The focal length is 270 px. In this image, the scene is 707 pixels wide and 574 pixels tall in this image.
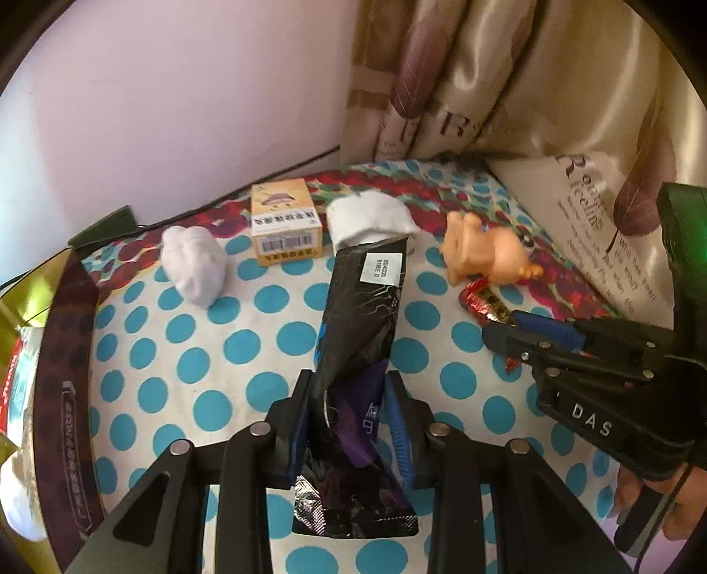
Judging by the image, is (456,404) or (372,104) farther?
(372,104)

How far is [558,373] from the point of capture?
88 millimetres

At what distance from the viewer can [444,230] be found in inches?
9.22

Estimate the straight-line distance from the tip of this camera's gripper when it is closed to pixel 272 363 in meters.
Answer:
0.047

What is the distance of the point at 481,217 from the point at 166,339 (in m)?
0.314

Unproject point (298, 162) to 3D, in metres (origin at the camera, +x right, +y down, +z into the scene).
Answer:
(-0.060, -0.170, 0.287)

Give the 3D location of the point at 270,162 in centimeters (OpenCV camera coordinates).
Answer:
(-9.1, -16.5, 27.3)

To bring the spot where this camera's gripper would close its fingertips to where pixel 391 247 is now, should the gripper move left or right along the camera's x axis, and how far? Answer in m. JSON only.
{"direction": "right", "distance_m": 0.024}

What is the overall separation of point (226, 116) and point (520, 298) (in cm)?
32.9

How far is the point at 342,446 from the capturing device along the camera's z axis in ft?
0.301

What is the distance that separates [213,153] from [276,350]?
9.06 inches

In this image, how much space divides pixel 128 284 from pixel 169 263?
7.6 centimetres

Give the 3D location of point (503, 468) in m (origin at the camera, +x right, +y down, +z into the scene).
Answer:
(0.047, 0.049, 0.061)

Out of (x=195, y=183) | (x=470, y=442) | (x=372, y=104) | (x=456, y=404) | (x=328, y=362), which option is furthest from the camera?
(x=372, y=104)

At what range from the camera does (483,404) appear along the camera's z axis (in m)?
0.137

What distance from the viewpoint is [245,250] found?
0.676ft

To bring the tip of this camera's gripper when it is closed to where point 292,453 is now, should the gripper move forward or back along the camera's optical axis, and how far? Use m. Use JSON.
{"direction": "back", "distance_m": 0.061}

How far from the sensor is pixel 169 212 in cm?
24.8

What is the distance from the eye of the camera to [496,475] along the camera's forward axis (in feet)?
0.201

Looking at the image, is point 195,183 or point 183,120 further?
point 195,183

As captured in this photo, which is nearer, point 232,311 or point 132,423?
point 132,423

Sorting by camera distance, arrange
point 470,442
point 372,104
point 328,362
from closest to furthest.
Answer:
point 470,442 < point 328,362 < point 372,104

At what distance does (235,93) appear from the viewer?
0.196 m

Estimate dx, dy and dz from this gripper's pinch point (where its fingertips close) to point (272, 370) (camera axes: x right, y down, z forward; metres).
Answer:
(-0.042, 0.002, 0.015)

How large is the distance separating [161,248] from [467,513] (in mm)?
278

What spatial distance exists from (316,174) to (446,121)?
0.181m

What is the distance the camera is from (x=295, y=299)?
17.8 centimetres
